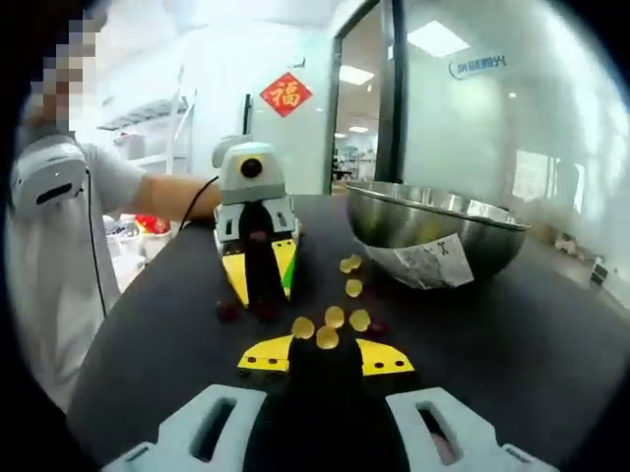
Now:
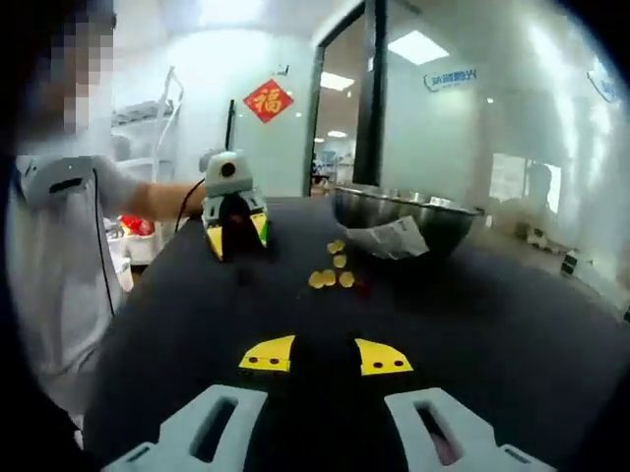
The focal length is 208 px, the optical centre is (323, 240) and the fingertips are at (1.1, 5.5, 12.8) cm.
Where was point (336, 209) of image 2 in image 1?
[353, 219]
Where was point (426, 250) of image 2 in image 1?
[470, 279]
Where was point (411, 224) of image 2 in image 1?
[456, 246]
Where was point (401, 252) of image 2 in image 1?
[435, 280]
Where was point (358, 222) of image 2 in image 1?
[382, 238]
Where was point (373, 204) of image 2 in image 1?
[401, 213]
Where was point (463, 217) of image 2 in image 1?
[515, 234]
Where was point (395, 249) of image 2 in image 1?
[428, 276]
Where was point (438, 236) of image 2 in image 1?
[484, 260]
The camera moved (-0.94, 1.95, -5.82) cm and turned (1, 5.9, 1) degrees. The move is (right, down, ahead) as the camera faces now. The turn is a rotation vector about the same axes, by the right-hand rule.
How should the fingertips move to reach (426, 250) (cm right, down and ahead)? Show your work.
Match in image 1: (470, 279)
Lens distortion: too large to triangulate
Estimated depth ≈ 19.3 cm
Right of the camera ≈ 10.5 cm
Down from the camera ≈ 1.0 cm
Offset = (right, down, depth) - fingertips = (10.5, 1.0, 19.3) - (1.1, 5.5, 12.8) = (9.4, -4.5, 6.5) cm
Between the fingers? no
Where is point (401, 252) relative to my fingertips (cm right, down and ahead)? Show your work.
Match in image 1: (435, 280)
Lens distortion: too large to triangulate
Estimated depth ≈ 20.5 cm
Right of the camera ≈ 8.1 cm
Down from the camera ≈ 1.2 cm
Offset = (right, down, depth) - fingertips = (8.1, 1.2, 20.5) - (1.1, 5.5, 12.8) = (7.0, -4.3, 7.7) cm
Between the fingers? no
